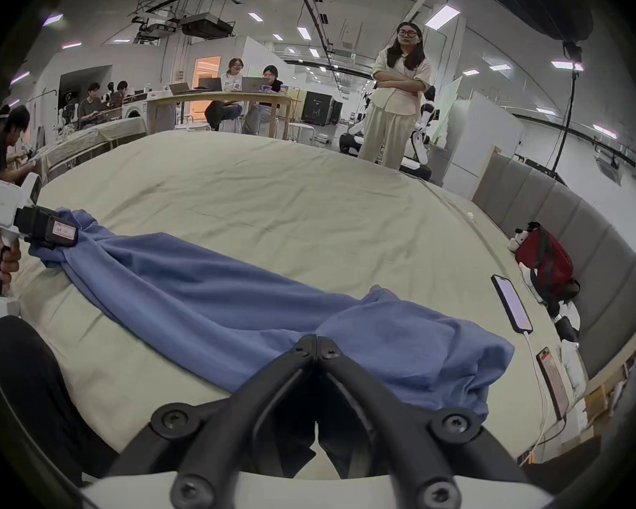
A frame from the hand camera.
Q1. What depth would a depth sensor at the camera report for the point at (408, 156)? No need to be exact. Write numbers in words.
A1. Two hundred seventy centimetres.

Q2. Okay, how far behind the point at (324, 414) does the point at (235, 97) sit? No need to be exact. Write numbers in words.
A2. One hundred twenty-nine centimetres.

Q3. Give me the range from the camera to the point at (352, 145). No need to be exact. Write numbers in words.
A3. Three hundred eighteen centimetres.

Q4. What's the z-distance of the point at (369, 109) from the camera? No need to be exact. Write numbers in words.
A4. One hundred twenty-two centimetres.

Q5. Is the point at (185, 213) in excess of 72 centimetres from the lens?
A5. Nope.

Q6. What's the camera depth reading for the point at (378, 114)? No need to be exact. Write numbers in words.
A6. One hundred eighteen centimetres.

Q7. I need the actual distance from the point at (324, 414) to the point at (185, 213), not the on-screen one. No need to be exact. Write numbers in words.
A7. Thirty-five centimetres.

